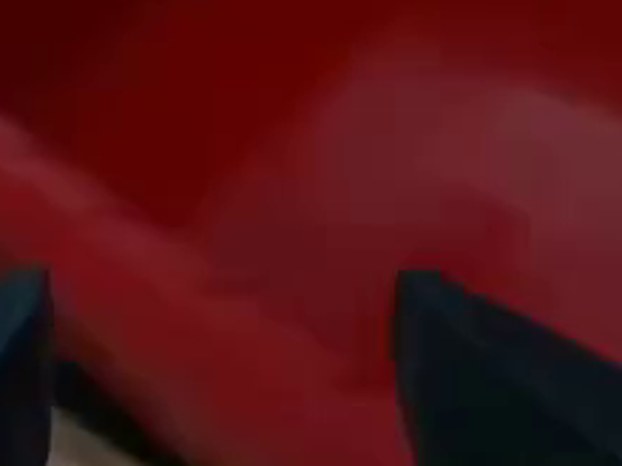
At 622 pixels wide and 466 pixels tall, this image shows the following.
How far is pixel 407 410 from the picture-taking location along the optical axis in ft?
0.352

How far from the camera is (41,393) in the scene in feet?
0.333

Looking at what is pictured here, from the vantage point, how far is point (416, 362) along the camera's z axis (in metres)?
0.105

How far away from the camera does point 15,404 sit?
0.089 metres

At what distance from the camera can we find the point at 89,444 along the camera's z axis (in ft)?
1.397

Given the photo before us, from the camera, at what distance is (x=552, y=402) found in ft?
0.268
